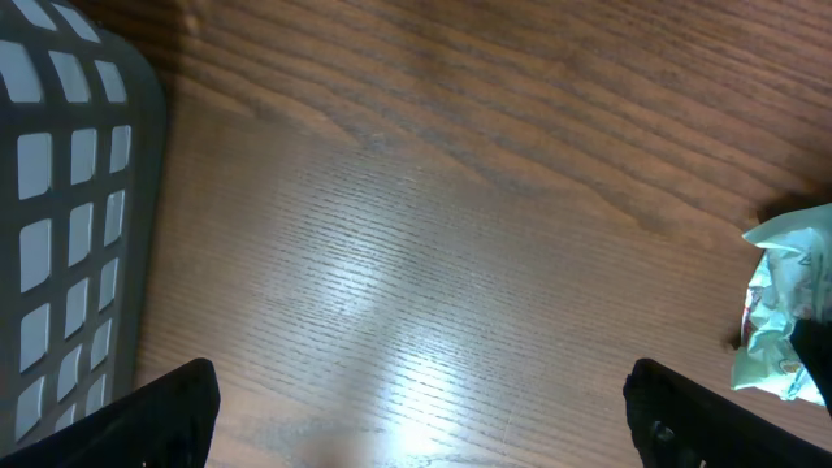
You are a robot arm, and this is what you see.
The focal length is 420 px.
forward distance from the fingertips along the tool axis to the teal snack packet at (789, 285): 11.8 centimetres.
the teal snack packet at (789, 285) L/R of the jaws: Right.
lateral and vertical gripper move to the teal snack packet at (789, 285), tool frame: Right: 19.8 centimetres and down: 5.0 centimetres.
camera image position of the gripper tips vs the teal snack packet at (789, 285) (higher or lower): Lower.
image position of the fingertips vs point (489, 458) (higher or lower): Higher.
